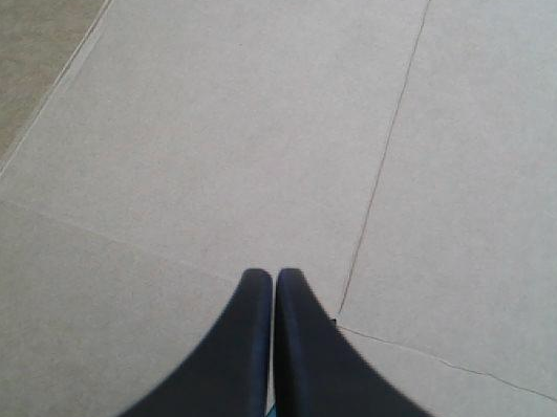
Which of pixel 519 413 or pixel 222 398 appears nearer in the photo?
pixel 222 398

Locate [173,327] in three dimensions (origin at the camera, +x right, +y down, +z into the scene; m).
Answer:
(-0.049, 0.055, 0.244)

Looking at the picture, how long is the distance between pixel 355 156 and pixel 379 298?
7.6 centimetres

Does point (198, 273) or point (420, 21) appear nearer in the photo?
point (198, 273)

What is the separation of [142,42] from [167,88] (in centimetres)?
3.9

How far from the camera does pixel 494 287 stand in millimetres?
250

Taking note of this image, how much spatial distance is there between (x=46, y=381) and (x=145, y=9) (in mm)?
221

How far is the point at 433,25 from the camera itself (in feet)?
1.030

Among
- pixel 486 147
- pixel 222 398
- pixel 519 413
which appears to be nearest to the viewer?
pixel 222 398

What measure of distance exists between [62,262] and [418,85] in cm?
21.4

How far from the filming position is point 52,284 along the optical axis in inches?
9.94

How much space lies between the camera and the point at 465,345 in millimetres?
240

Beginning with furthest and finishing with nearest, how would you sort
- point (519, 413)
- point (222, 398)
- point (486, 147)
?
1. point (486, 147)
2. point (519, 413)
3. point (222, 398)

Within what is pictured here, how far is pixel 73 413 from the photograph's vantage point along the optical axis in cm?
23.1

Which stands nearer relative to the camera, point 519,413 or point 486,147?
point 519,413

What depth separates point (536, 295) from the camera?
9.77 inches

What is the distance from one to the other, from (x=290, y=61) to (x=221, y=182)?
89 millimetres

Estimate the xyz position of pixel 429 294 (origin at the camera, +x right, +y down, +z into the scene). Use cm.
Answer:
(7.0, 4.0, 24.9)

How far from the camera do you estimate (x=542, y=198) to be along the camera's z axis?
267 mm

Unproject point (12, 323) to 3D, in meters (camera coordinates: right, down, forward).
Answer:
(-0.124, 0.053, 0.246)

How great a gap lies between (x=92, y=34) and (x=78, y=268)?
0.495ft

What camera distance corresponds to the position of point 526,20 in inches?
12.37

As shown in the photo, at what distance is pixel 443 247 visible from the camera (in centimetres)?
25.8
